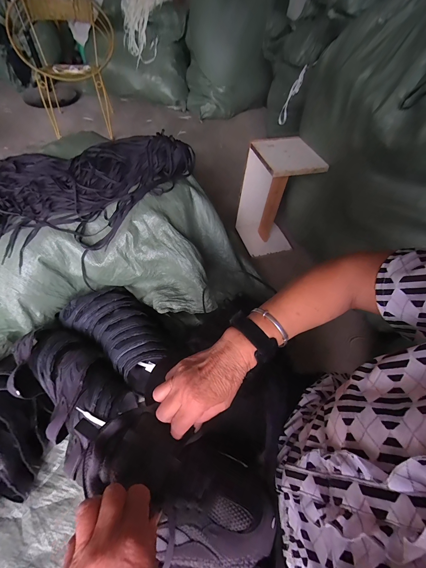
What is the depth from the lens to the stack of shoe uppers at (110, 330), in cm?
73.3
